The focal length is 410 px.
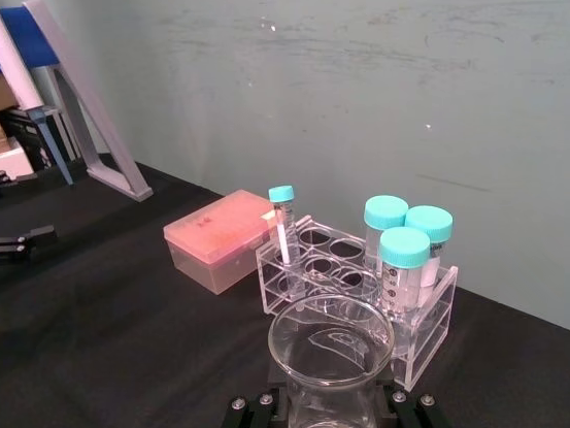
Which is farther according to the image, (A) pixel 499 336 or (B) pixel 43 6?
(B) pixel 43 6

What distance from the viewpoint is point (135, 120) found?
128.5 centimetres

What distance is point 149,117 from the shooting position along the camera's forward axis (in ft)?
4.000

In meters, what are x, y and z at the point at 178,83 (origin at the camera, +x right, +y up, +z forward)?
(-0.269, 0.332, 1.043)

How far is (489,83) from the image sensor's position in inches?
21.85

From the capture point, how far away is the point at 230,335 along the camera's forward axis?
37.8 centimetres

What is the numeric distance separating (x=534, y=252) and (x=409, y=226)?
0.441m

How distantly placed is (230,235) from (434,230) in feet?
0.710

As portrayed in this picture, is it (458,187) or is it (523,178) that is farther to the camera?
(458,187)

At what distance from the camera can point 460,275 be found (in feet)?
2.371

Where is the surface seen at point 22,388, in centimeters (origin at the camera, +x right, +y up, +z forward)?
(-22.7, -15.1, 35.4)

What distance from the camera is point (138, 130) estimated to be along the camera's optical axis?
4.270 feet

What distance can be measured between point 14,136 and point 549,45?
6.092ft

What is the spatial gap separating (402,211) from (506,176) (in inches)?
15.02

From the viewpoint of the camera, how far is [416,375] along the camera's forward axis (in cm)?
31.3

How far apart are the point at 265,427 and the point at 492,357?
0.913ft

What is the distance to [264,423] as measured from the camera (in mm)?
122

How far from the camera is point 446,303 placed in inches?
13.11

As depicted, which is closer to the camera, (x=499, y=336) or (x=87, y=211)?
(x=499, y=336)

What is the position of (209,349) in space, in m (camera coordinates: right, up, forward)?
(-0.068, -0.123, 0.367)

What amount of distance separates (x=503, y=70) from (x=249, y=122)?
53.8 cm

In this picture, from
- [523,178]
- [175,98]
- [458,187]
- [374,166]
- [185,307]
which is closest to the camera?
[185,307]

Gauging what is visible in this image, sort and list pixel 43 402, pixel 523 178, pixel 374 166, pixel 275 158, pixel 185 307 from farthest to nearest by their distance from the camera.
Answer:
pixel 275 158 > pixel 374 166 > pixel 523 178 > pixel 185 307 > pixel 43 402
